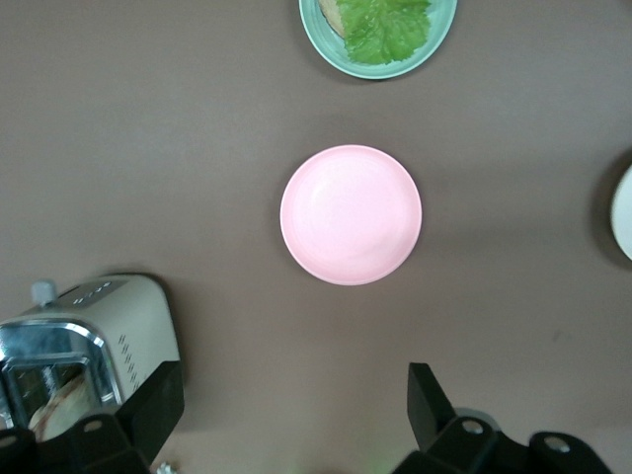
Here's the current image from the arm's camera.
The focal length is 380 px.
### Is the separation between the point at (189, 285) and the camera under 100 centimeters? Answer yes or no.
Yes

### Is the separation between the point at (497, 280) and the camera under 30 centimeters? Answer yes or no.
No

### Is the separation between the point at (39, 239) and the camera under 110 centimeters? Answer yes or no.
Yes

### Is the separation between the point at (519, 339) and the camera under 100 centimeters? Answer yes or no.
Yes

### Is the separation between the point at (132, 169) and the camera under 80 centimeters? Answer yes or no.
Yes

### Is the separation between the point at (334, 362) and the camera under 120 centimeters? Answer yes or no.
Yes

